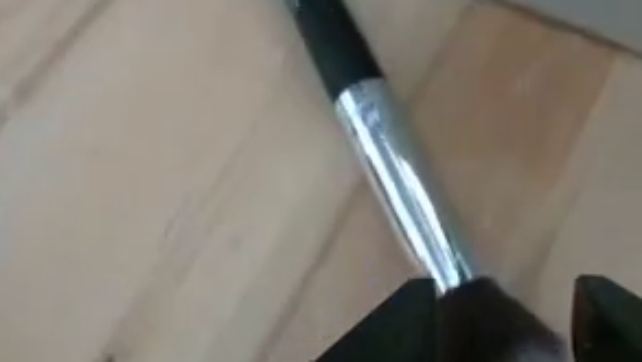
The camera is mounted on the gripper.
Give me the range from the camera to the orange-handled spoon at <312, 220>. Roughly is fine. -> I can't tell, because I don't see any orange-handled spoon.
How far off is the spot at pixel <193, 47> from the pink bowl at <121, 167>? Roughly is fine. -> I don't see any pink bowl in this image.
Say the depth of the spot at pixel <47, 321>. Roughly is fine. -> Around 0.14m.
How far from the camera would you say the brush at <347, 75> is? Roughly is fine. -> Around 0.15m.
What distance separates the spot at pixel <47, 47> from the spot at pixel <597, 106>? Roughly is fine. -> Around 0.12m.
